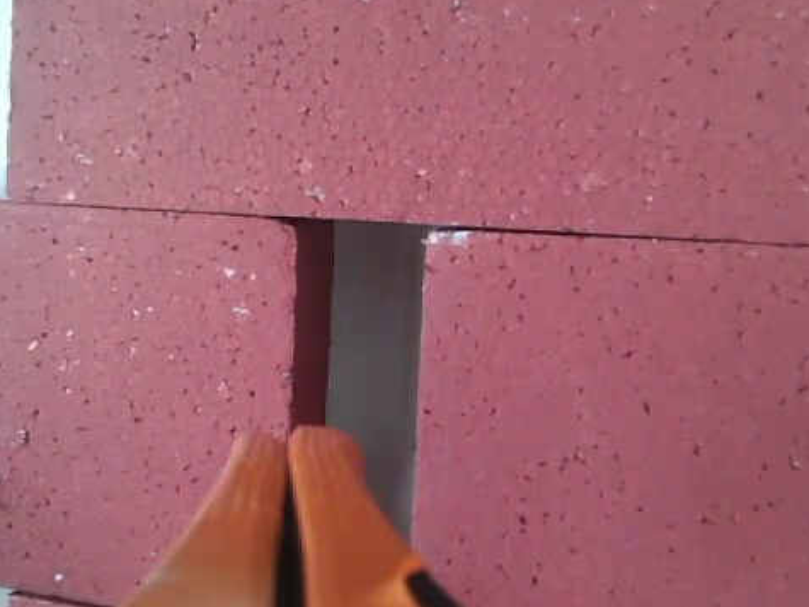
The left-right offset of the brick located at (629, 473) with respect to the end effector is 8.6 cm right.
The approach depth from the fingertips to the brick located at (629, 473) is about 8.0 cm.
